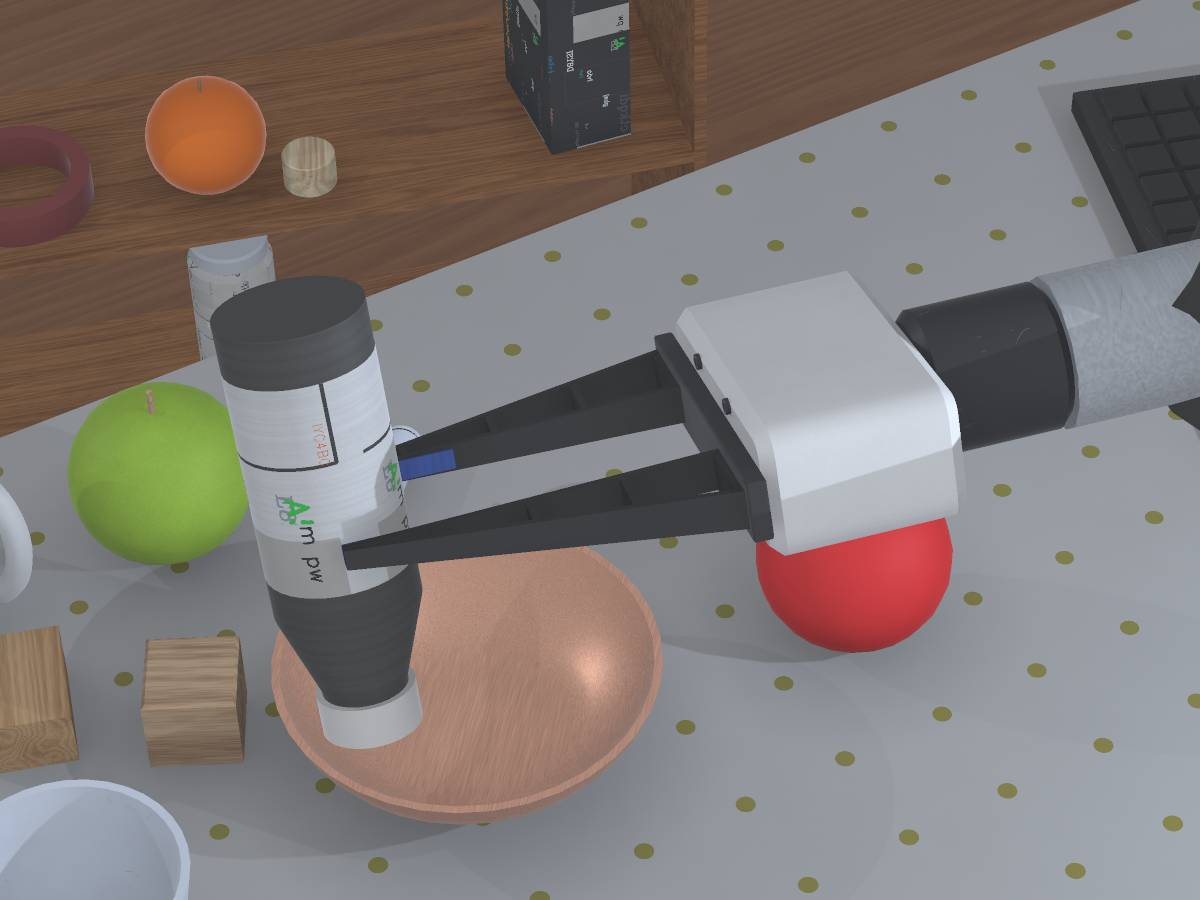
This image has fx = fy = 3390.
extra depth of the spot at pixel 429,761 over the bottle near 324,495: 28 centimetres
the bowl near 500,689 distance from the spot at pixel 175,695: 12 centimetres
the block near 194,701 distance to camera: 121 centimetres
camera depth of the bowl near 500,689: 126 centimetres
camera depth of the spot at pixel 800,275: 142 centimetres
